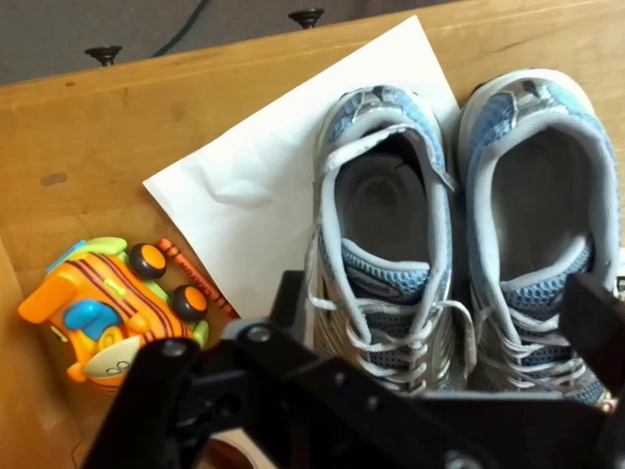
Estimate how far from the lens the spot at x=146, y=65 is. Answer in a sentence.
Measured from the camera, the spot at x=146, y=65 is 13.1 inches away.
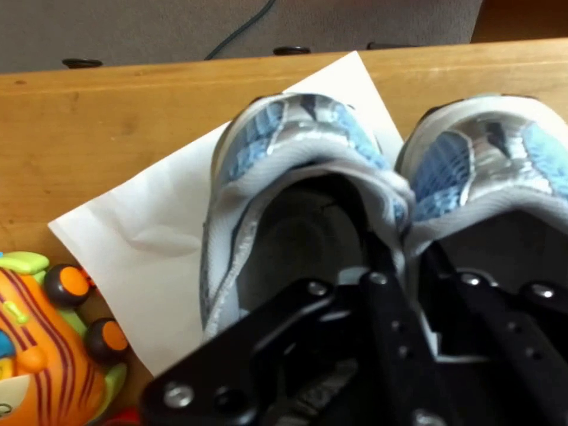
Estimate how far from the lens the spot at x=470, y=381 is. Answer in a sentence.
Measured from the camera, the spot at x=470, y=381 is 3.4 inches away.
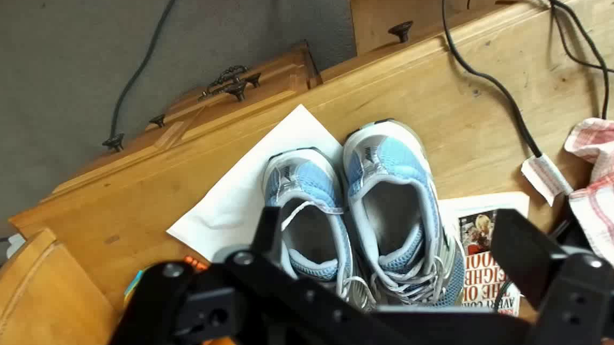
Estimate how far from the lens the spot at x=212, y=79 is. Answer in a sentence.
Measured from the camera, the spot at x=212, y=79 is 44.7 inches away.
